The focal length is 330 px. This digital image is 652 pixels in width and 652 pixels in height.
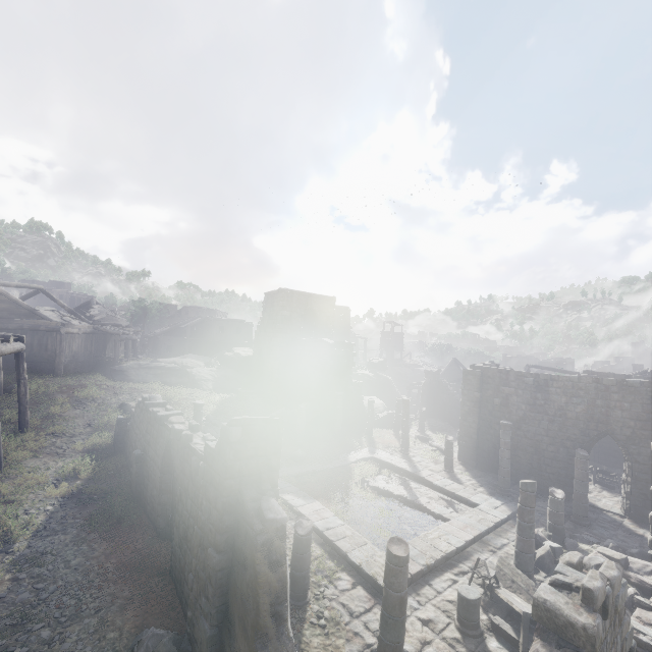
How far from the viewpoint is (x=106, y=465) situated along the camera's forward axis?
15.7 m

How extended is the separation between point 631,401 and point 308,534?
1768cm

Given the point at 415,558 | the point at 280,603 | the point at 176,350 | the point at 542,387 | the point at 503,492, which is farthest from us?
the point at 176,350

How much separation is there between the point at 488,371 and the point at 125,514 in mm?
21365

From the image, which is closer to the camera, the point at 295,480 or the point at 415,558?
the point at 415,558

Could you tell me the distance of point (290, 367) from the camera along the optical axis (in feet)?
98.7

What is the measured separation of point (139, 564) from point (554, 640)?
35.5ft

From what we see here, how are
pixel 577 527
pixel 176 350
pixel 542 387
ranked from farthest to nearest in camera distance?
pixel 176 350 → pixel 542 387 → pixel 577 527

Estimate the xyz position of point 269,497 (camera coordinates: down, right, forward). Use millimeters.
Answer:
(3503, -1154, 6652)

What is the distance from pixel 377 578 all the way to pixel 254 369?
2554cm

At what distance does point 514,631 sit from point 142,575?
10.6 meters

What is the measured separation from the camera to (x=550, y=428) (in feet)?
63.1

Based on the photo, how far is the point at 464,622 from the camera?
29.5ft

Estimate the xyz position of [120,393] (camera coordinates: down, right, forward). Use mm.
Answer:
(5036, -15260, 24234)

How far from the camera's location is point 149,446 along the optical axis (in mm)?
12977

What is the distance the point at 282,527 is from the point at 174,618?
512cm

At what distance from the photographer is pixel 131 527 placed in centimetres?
1171

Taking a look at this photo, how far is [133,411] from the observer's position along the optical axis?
16266 millimetres

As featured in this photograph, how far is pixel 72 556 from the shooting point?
992 cm

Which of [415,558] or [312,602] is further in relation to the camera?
[415,558]

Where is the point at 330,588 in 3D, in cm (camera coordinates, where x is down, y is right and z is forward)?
(824, 14, 1023)

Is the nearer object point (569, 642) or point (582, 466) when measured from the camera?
point (569, 642)

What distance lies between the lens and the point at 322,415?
26.6 metres
